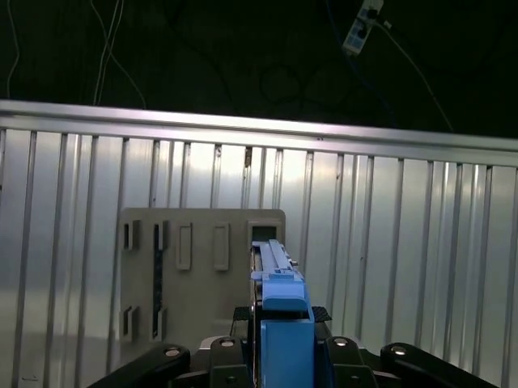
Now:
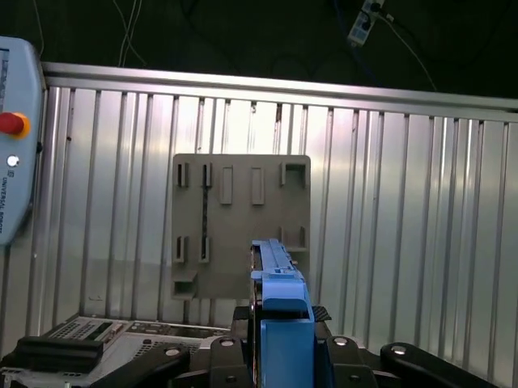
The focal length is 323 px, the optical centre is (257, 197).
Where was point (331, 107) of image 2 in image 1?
[311, 151]
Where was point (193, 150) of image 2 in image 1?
[146, 203]
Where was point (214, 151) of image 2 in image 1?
[171, 204]
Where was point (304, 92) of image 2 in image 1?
[279, 132]
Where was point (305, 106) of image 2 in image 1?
[280, 149]
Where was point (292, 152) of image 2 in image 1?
[264, 205]
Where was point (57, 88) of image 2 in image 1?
out of view
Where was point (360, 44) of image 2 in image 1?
[356, 52]
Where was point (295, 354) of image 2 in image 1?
moved
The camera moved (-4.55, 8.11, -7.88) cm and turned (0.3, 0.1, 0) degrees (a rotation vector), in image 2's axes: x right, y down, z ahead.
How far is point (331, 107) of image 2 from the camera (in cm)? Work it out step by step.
Match in image 1: (311, 151)
Lens distortion: small
With the camera's turn undone = (311, 151) rotated by (-0.3, -0.1, 0) degrees = (310, 153)
Shift in y = 153 - 107 = 46 px
Pixels from centre = 153 - 197 = -44 px
Depth = (focal length * move down - pixels from centre * move ahead) / shift = (323 * 8.11 - (-44) * (-7.88)) / 46 = (2619.53 - 346.72) / 46 = 2272.81 / 46 = 49.4 cm
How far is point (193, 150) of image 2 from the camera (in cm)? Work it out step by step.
Match in image 1: (146, 203)
Lens distortion: small
With the camera's turn undone = (146, 203) rotated by (-0.3, -0.1, 0) degrees = (145, 205)
Shift in y = 205 - 150 = 55 px
Pixels from centre = 205 - 197 = 8 px
Depth = (focal length * move down - pixels from centre * move ahead) / shift = (323 * 8.11 - 8 * (-7.88)) / 55 = (2619.53 - (-63.04)) / 55 = 2682.57 / 55 = 48.8 cm
